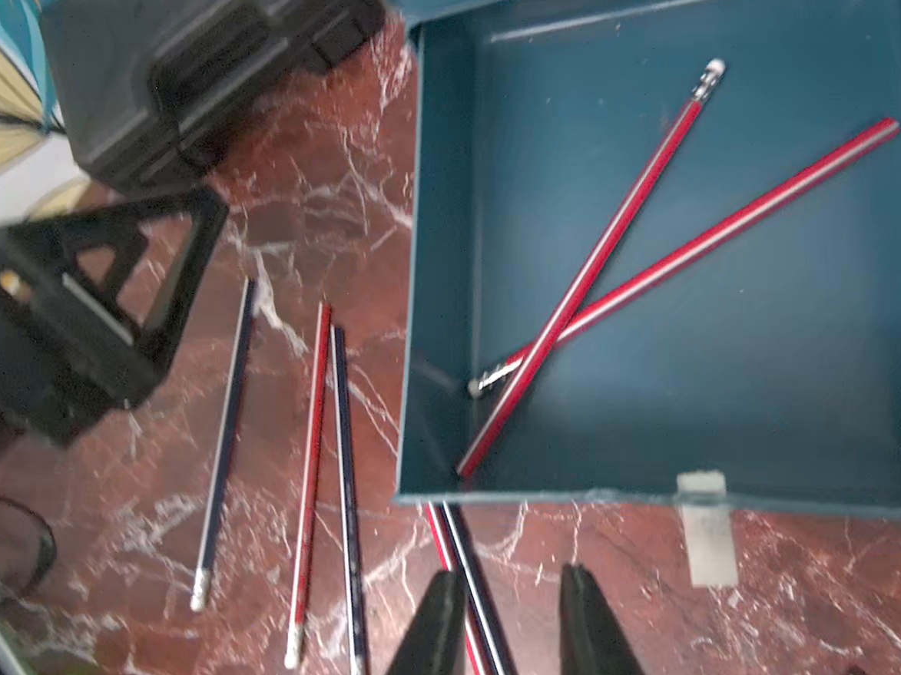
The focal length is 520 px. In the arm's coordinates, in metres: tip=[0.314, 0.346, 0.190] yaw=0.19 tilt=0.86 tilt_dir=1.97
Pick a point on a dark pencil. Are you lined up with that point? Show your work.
Dark pencil: at (462, 547)
Spot straight below the gripper: (596, 548)
Error right in the picture: about -0.068 m
Error up in the picture: about 0.000 m
Picture right, in the arm's axes = (cos(yaw), sin(yaw)) = (cos(0.19), sin(0.19)) = (0.982, 0.189)
Picture up, in the arm's axes = (-sin(yaw), cos(yaw)) = (-0.189, 0.982)
Move = error right * picture right + error up * picture up = -0.068 * (0.982, 0.189) + 0.000 * (-0.189, 0.982) = (-0.067, -0.013) m
Target = tip + move = (0.314, 0.346) + (-0.067, -0.013) = (0.247, 0.333) m
Distance to move = sqrt((-0.067)^2 + (-0.013)^2) = 0.068 m
Lined up (within 0.02 m)? 0.068 >= 0.02, so no
